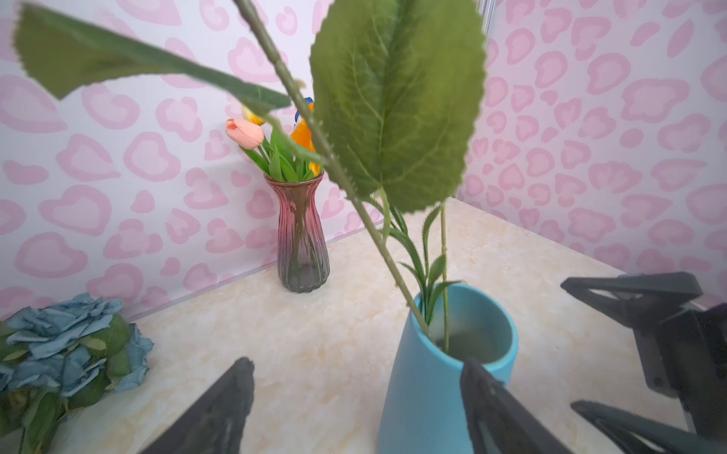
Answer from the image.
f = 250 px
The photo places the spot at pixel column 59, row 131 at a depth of 13.3 in.
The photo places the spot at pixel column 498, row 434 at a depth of 2.8 in.
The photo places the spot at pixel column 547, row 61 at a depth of 24.0 in.
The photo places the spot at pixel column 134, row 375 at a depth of 13.3 in.
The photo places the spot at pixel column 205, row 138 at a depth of 17.2 in.
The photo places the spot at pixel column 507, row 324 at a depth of 6.9 in.
